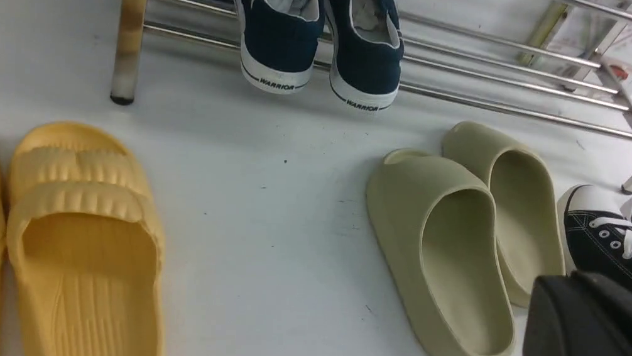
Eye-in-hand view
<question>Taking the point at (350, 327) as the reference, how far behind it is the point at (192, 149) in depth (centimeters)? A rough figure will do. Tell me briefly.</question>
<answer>The extra depth of the point at (192, 149) over the point at (350, 327) is 8cm.</answer>
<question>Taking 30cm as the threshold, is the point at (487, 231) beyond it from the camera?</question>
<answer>Yes</answer>
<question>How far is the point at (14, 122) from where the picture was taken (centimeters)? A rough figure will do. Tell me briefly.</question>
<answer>The range from the camera to the point at (14, 122) is 50cm.</answer>
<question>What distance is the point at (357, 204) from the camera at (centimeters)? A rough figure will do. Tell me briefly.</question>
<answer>In this image, the depth of the point at (357, 204) is roughly 56cm.</answer>
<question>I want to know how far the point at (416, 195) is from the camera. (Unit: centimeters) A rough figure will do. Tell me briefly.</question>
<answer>Looking through the camera, the point at (416, 195) is about 50cm away.</answer>
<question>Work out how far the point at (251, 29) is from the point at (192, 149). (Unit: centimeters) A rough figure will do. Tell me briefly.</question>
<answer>Between the point at (251, 29) and the point at (192, 149), the distance is 12cm.</answer>
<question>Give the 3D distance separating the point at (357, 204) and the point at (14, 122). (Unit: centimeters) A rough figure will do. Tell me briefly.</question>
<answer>The actual distance between the point at (357, 204) and the point at (14, 122) is close to 31cm.</answer>
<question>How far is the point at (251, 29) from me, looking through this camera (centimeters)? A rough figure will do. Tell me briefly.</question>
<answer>In this image, the depth of the point at (251, 29) is roughly 51cm.</answer>
